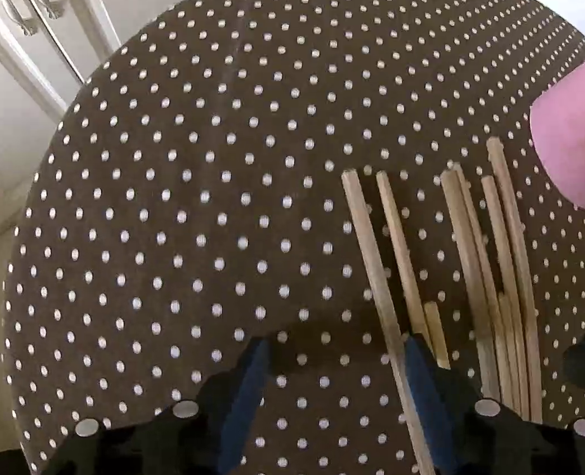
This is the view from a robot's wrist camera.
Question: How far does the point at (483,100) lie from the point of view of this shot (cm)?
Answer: Roughly 15.1 centimetres

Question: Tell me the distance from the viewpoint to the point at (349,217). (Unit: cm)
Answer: Roughly 13.2 centimetres

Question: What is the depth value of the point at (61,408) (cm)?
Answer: Roughly 10.8 centimetres

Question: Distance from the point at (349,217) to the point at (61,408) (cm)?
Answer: Roughly 14.7 centimetres

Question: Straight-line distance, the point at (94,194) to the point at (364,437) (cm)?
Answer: Roughly 14.5 centimetres

